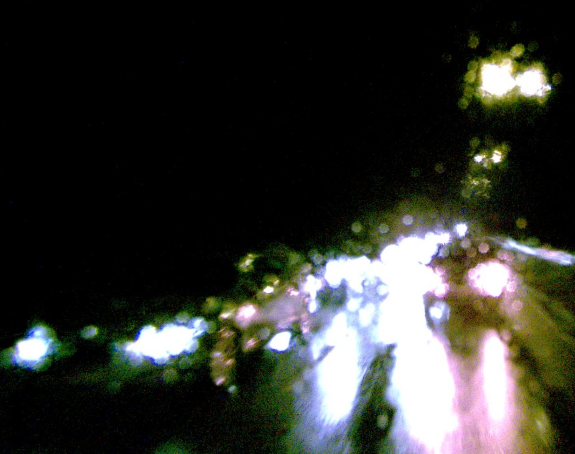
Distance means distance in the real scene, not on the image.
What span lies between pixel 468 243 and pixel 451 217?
67 cm

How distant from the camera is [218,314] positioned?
572 centimetres

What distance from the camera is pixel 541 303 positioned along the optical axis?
9.67 m

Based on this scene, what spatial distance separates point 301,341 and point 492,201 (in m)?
51.7

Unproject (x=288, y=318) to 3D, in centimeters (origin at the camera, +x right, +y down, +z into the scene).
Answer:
(2, 131, 729)

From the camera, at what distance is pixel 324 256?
14.9m

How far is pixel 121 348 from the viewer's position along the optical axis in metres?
5.03

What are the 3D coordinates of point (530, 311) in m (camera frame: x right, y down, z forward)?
(4.68, 1.69, 8.84)

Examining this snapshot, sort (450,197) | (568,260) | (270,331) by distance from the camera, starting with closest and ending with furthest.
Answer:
(270,331)
(450,197)
(568,260)

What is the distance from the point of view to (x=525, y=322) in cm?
796

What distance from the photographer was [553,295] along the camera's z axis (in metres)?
10.5

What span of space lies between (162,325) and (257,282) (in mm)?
1769

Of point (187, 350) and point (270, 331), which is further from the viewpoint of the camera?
point (270, 331)

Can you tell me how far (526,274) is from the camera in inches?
609

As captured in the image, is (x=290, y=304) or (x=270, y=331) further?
(x=290, y=304)

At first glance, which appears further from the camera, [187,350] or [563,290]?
[563,290]

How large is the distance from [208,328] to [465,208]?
533 cm

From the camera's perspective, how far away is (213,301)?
220 inches

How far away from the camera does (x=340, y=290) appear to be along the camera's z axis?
12.1 metres

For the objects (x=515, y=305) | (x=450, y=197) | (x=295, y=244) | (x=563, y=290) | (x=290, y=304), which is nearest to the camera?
(x=290, y=304)

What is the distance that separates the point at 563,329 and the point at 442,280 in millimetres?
2348

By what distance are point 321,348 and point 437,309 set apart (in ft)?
7.92

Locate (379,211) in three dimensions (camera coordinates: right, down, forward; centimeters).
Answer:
(1426, -262, 7881)
